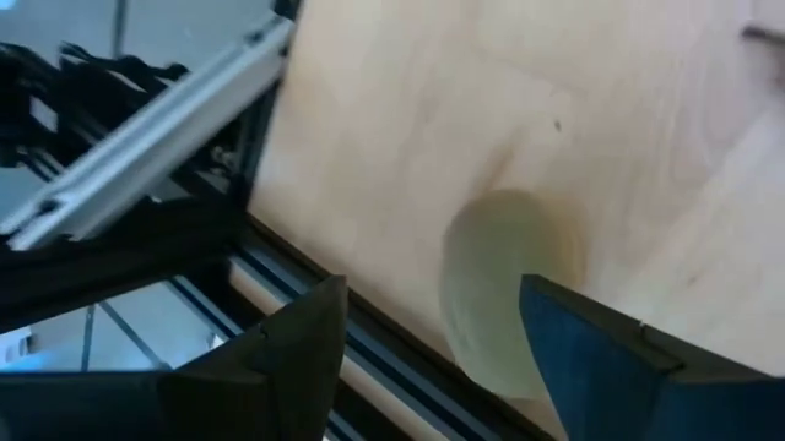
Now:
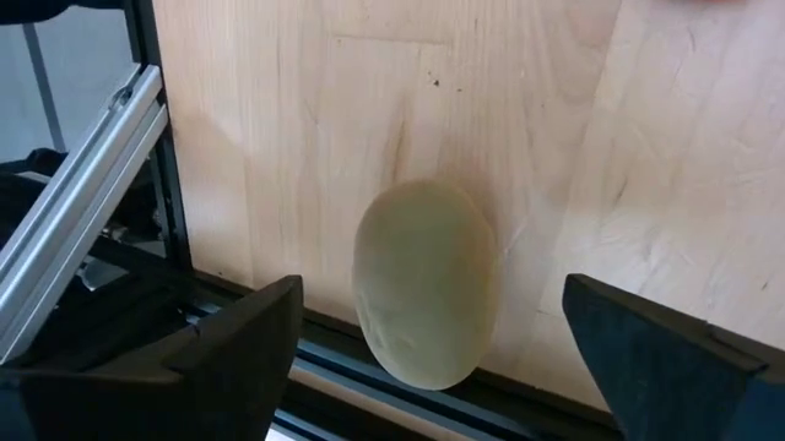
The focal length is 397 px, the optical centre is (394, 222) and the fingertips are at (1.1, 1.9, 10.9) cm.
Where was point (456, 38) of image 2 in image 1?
[593, 92]
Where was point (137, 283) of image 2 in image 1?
[198, 209]
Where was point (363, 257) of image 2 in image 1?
[450, 255]
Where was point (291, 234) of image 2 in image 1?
[358, 214]
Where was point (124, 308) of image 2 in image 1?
[181, 228]
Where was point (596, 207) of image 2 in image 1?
[667, 283]
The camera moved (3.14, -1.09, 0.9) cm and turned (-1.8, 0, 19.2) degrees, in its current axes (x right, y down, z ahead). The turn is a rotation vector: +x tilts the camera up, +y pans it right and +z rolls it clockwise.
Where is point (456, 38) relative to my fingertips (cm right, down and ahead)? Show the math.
Match in image 1: (593, 92)
Lens distortion: small
Corrected for the turn = (593, 92) rotated by (1.8, 0, -19.2) degrees = (539, 19)
Disparity in x = 539 − 456 = 83 px
Pixels from centre = 539 − 394 = 145 px
Depth = (focal length × move right − pixels from centre × move ahead) / disparity = (397 × 3.14 − 145 × 0.9) / 83 = (1246.58 − 130.5) / 83 = 1116.08 / 83 = 13.4 cm
Right of the camera = (x − centre x) × depth / focal length = (456 − 394) × 13.4 / 397 = 2.1 cm
Down from the camera = (y − centre y) × depth / focal length = (38 − 222) × 13.4 / 397 = -6.2 cm
From the fingertips = (right, down, depth) − fingertips = (2.1, -6.2, 13.4) − (1.1, 1.9, 10.9) = (1.0, -8.1, 2.5) cm
Between the fingers? no
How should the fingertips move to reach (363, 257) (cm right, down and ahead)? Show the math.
Match in image 1: (450, 255)
Lens distortion: small
Corrected for the turn = (450, 255) rotated by (1.8, 0, -19.2) degrees = (456, 222)
Disparity in x = 456 − 363 = 93 px
Pixels from centre = 456 − 394 = 62 px
Depth = (focal length × move right − pixels from centre × move ahead) / disparity = (397 × 3.14 − 62 × 0.9) / 93 = (1246.58 − 55.8) / 93 = 1190.78 / 93 = 12.8 cm
Right of the camera = (x − centre x) × depth / focal length = (363 − 394) × 12.8 / 397 = -1.0 cm
Down from the camera = (y − centre y) × depth / focal length = (257 − 222) × 12.8 / 397 = 1.1 cm
From the fingertips = (right, down, depth) − fingertips = (-1.0, 1.1, 12.8) − (1.1, 1.9, 10.9) = (-2.1, -0.8, 1.9) cm
Between the fingers? no
